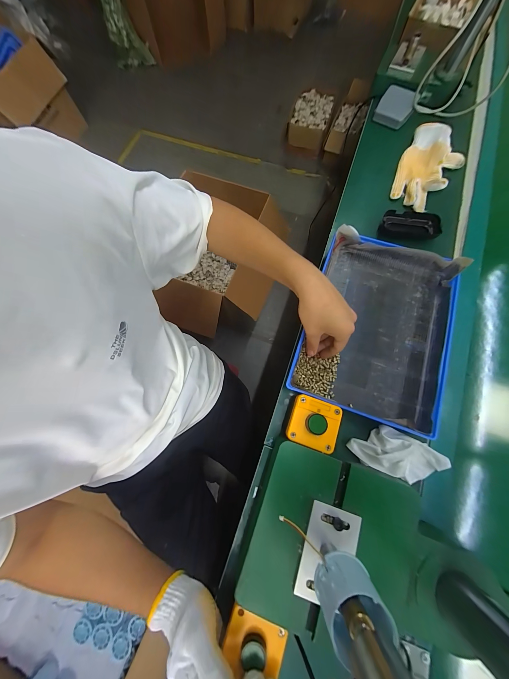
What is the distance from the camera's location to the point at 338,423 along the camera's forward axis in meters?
0.327

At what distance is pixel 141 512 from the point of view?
1.606 ft

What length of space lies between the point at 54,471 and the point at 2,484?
72 millimetres

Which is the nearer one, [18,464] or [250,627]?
[18,464]

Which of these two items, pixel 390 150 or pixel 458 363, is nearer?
pixel 458 363

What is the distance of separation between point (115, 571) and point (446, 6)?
1.441m

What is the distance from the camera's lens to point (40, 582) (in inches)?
12.25

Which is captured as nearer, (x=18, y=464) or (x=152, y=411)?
(x=18, y=464)

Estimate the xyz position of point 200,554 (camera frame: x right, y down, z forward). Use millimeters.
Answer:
(-121, 479, 507)

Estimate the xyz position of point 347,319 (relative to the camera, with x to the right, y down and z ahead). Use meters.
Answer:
(0.136, -0.029, 0.332)

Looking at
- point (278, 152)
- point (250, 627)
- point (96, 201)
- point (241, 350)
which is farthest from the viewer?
point (278, 152)

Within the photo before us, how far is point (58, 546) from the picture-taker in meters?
0.324

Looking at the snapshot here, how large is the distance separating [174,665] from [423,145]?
0.983m

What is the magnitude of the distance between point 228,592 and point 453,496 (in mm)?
371

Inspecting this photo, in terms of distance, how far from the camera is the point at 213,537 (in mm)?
536

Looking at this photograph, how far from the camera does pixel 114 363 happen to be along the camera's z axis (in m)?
0.273

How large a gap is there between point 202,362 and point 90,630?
81.1 cm

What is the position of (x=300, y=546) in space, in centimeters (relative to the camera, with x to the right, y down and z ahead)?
(5.7, 25.6, 28.1)

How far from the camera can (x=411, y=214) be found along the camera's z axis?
1.554 feet

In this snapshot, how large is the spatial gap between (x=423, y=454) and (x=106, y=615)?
3.047 feet

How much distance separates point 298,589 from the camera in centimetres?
26.4

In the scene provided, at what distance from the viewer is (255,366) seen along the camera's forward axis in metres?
1.212

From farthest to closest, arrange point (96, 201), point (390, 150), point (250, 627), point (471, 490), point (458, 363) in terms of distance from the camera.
1. point (390, 150)
2. point (458, 363)
3. point (471, 490)
4. point (250, 627)
5. point (96, 201)
